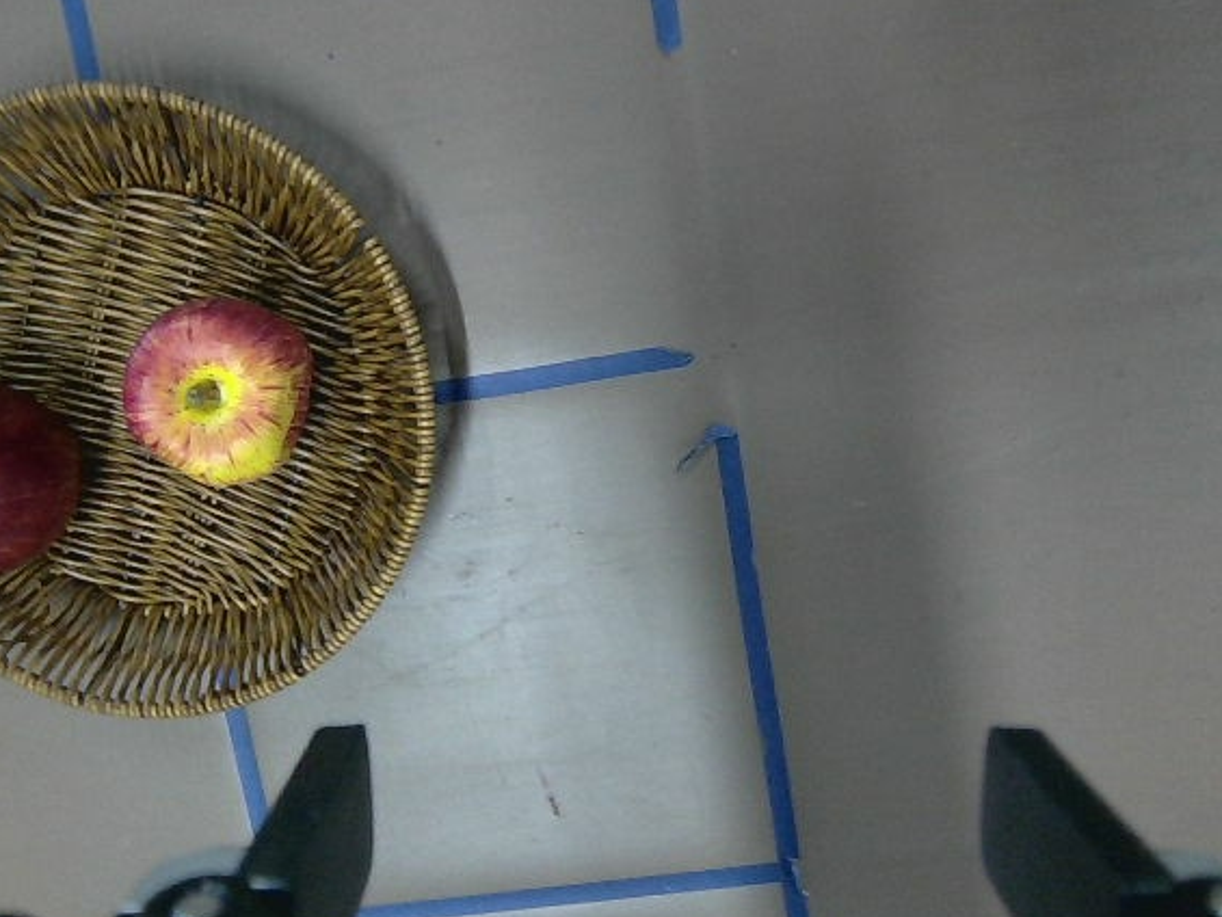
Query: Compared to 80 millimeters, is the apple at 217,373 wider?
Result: No.
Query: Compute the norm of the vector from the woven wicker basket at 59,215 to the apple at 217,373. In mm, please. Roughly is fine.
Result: 119 millimeters.
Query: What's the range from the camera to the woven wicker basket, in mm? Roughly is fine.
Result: 416 millimeters.
